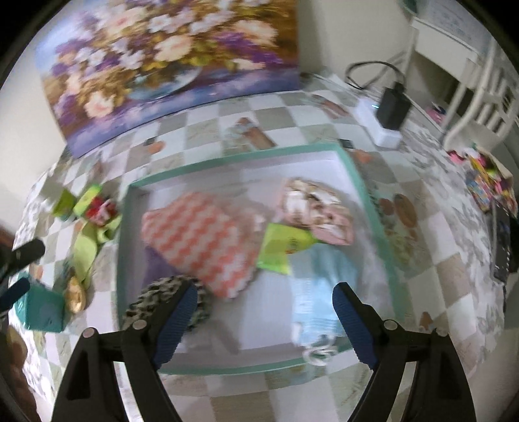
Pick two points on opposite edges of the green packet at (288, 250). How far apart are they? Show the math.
Actual size ≈ 4.7 cm
Endpoints: (282, 274), (294, 227)
Size in the image = sqrt((294 - 282)^2 + (274 - 227)^2) = 49 px
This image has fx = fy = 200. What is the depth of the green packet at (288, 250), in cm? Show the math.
Depth = focal length * actual size / size in the image = 200 * 4.7 / 49 = 19.2 cm
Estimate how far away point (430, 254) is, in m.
0.200
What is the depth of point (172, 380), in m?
0.155
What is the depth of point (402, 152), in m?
0.274
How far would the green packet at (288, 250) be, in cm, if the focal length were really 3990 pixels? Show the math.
Depth = focal length * actual size / size in the image = 3990 * 4.7 / 49 = 382.7 cm
